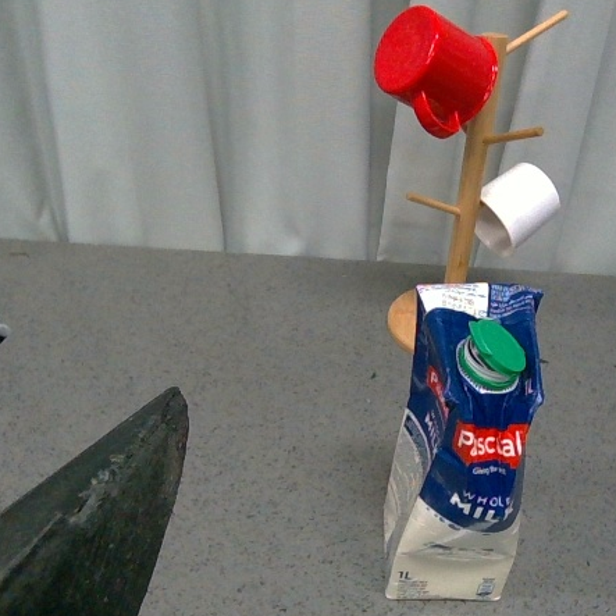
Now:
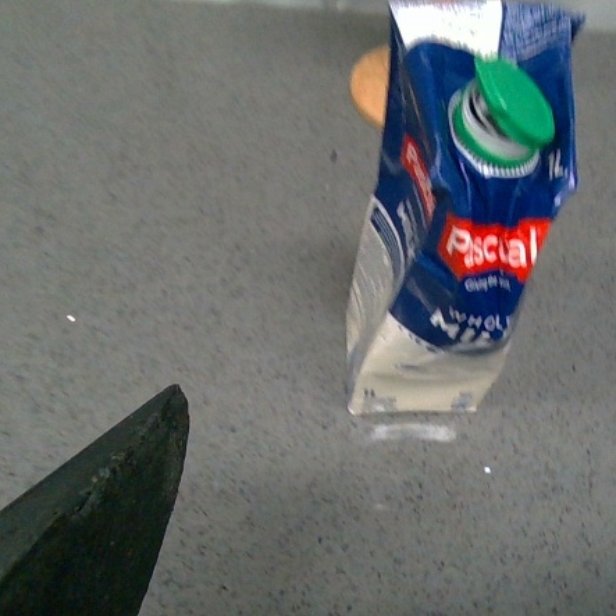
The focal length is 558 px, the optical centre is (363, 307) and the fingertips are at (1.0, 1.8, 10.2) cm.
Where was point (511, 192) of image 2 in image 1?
[500, 405]
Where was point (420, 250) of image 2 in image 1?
[440, 447]
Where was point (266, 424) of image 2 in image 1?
[313, 606]
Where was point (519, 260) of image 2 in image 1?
[510, 453]
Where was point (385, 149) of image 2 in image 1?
[415, 373]
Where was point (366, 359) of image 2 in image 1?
[401, 541]
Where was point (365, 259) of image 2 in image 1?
[400, 458]
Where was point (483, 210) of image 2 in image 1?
[482, 417]
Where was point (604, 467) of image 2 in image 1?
out of view
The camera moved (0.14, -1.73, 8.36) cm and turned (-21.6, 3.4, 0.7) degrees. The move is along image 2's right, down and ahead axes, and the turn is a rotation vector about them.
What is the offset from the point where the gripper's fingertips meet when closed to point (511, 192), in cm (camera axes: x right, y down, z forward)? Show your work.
In image 1: (500, 405)
Lens distortion: small
With the camera's turn undone = (500, 405) rotated by (21.6, -3.4, -0.7) degrees = (466, 191)
Parallax in x = 466 − 511 = -45 px
Pixels from centre = 466 − 363 = 103 px
Depth = (focal length × move right − pixels from centre × move ahead) / parallax = (558 × 0.14 − 103 × 8.36) / (-45) = (78.12 − 861.08) / (-45) = -782.96 / (-45) = 17.4 cm
Right of the camera = (x − centre x) × depth / focal length = (511 − 363) × 17.4 / 558 = 4.6 cm
Down from the camera = (y − centre y) × depth / focal length = (192 − 307) × 17.4 / 558 = -3.6 cm
From the fingertips = (right, down, depth) − fingertips = (4.6, -3.6, 17.4) − (1.0, 1.8, 10.2) = (3.6, -5.4, 7.2) cm
Between the fingers? no
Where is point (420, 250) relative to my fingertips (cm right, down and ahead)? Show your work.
In image 1: (440, 447)
Lens distortion: small
With the camera's turn undone = (440, 447) rotated by (21.6, -3.4, -0.7) degrees = (405, 232)
Parallax in y = 232 − 250 = -18 px
Pixels from centre = 232 − 307 = -75 px
Depth = (focal length × move down − pixels from centre × move ahead) / parallax = (558 × (-1.73) − (-75) × 8.36) / (-18) = (-965.34 − (-627)) / (-18) = -338.34 / (-18) = 18.8 cm
Right of the camera = (x − centre x) × depth / focal length = (420 − 363) × 18.8 / 558 = 1.9 cm
Down from the camera = (y − centre y) × depth / focal length = (250 − 307) × 18.8 / 558 = -1.9 cm
From the fingertips = (right, down, depth) − fingertips = (1.9, -1.9, 18.8) − (1.0, 1.8, 10.2) = (0.9, -3.7, 8.6) cm
Between the fingers? no
